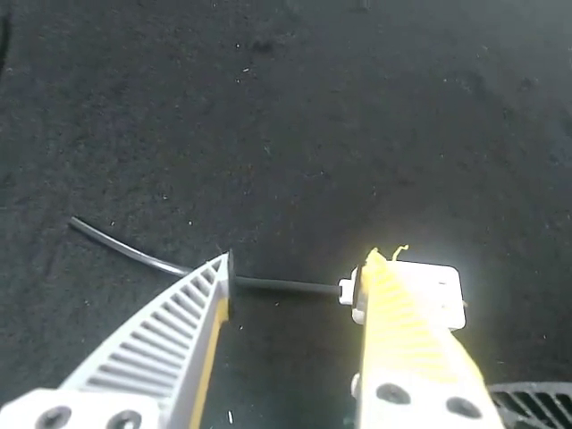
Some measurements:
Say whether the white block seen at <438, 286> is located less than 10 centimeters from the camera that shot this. no
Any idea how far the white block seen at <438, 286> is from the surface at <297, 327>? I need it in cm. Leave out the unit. 7.1
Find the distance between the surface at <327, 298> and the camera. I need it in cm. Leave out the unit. 20.3
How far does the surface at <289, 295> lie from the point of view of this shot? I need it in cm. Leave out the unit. 20.0
